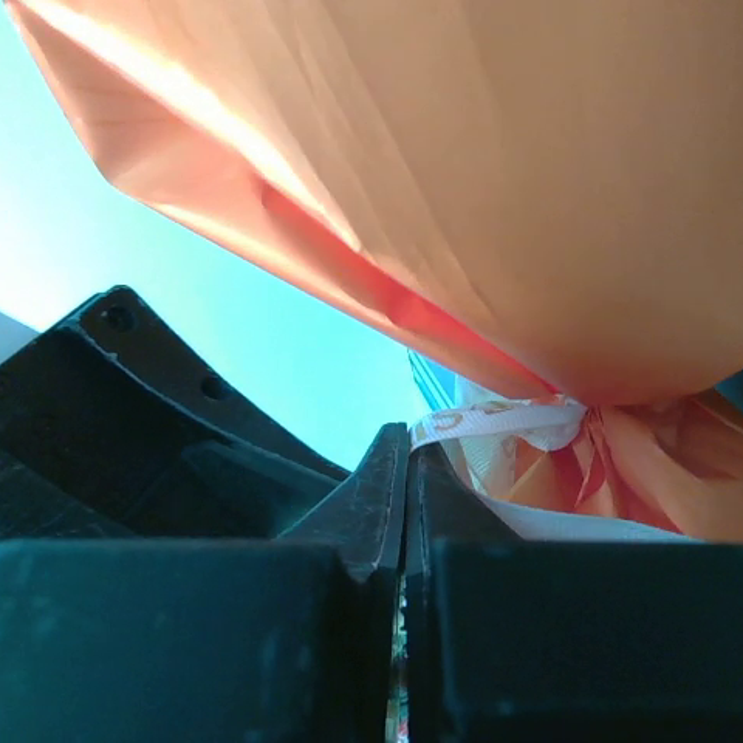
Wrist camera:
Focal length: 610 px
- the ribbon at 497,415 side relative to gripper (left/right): right
